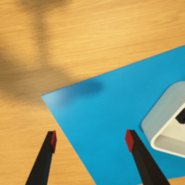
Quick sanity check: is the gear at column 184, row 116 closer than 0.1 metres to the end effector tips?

nope

